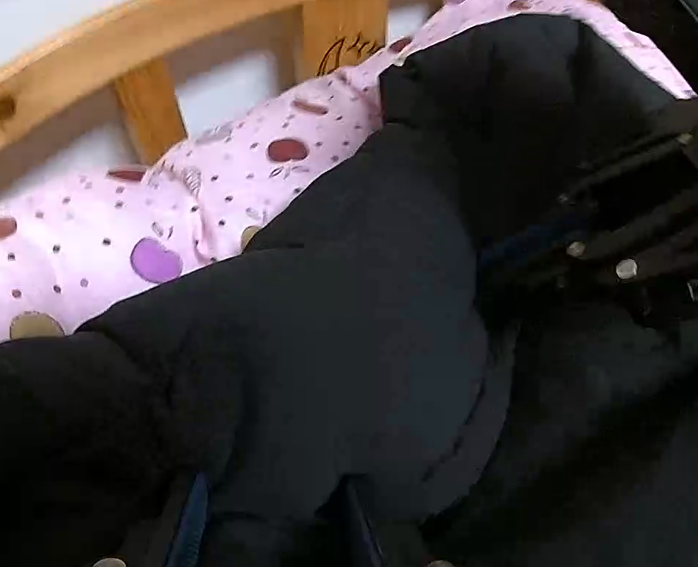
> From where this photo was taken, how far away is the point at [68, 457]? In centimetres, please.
That's 8.9 centimetres.
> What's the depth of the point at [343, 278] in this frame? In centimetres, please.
13.3 centimetres from the camera.
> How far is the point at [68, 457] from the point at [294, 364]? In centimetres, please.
My estimate is 6.3 centimetres.
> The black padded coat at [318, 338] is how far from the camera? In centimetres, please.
Roughly 12.1 centimetres.
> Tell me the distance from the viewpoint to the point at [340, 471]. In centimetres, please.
Depth: 10.7 centimetres.
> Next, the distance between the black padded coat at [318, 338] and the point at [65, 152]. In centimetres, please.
About 32.6 centimetres.
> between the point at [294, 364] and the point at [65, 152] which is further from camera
The point at [65, 152] is further.
